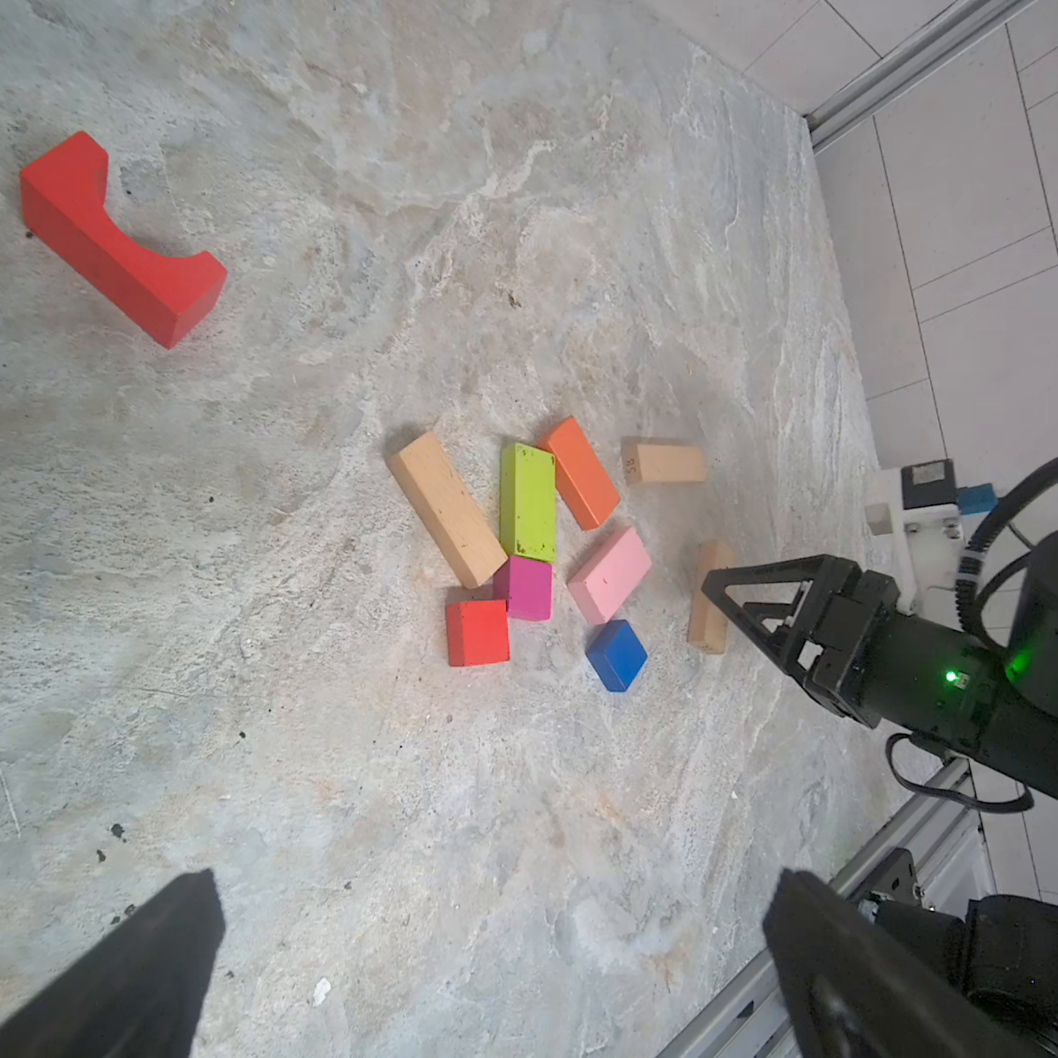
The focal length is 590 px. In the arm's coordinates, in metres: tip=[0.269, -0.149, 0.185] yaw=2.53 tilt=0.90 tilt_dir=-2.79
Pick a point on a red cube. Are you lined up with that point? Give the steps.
Red cube: pixel (474, 619)
Spot straight below the gripper: (221, 796)
Error right in the image ≈ 0.107 m
Error up in the image ≈ 0.072 m
Image right, in the arm's axes = (cos(yaw), sin(yaw)) = (cos(2.53), sin(2.53)) = (-0.819, 0.574)
Image up, in the arm's axes = (-sin(yaw), cos(yaw)) = (-0.574, -0.819)
Move = error right * image right + error up * image up = 0.107 * (-0.819, 0.574) + 0.072 * (-0.574, -0.819) = (-0.129, 0.002) m
Target = tip + move = (0.269, -0.149) + (-0.129, 0.002) = (0.140, -0.147) m
Length of the move = sqrt((-0.129)^2 + 0.002^2) = 0.129 m
Lined up (within 0.02 m)? 0.129 >= 0.02, so no
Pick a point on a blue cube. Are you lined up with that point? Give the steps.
Blue cube: pixel (615, 651)
Spot straight below the gripper: (221, 796)
Error right in the image ≈ 0.211 m
Error up in the image ≈ 0.061 m
Image right, in the arm's axes = (cos(yaw), sin(yaw)) = (cos(2.53), sin(2.53)) = (-0.819, 0.574)
Image up, in the arm's axes = (-sin(yaw), cos(yaw)) = (-0.574, -0.819)
Move = error right * image right + error up * image up = 0.211 * (-0.819, 0.574) + 0.061 * (-0.574, -0.819) = (-0.208, 0.071) m
Target = tip + move = (0.269, -0.149) + (-0.208, 0.071) = (0.061, -0.078) m
Length of the move = sqrt((-0.208)^2 + 0.071^2) = 0.220 m
Lined up (within 0.02 m)? 0.220 >= 0.02, so no
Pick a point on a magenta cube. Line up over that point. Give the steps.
Magenta cube: pixel (521, 578)
Spot straight below the gripper: (221, 796)
Error right in the image ≈ 0.138 m
Error up in the image ≈ 0.094 m
Image right, in the arm's axes = (cos(yaw), sin(yaw)) = (cos(2.53), sin(2.53)) = (-0.819, 0.574)
Image up, in the arm's axes = (-sin(yaw), cos(yaw)) = (-0.574, -0.819)
Move = error right * image right + error up * image up = 0.138 * (-0.819, 0.574) + 0.094 * (-0.574, -0.819) = (-0.167, 0.002) m
Target = tip + move = (0.269, -0.149) + (-0.167, 0.002) = (0.102, -0.147) m
Length of the move = sqrt((-0.167)^2 + 0.002^2) = 0.167 m
Lined up before the move (within 0.02 m)? 0.167 >= 0.02, so no
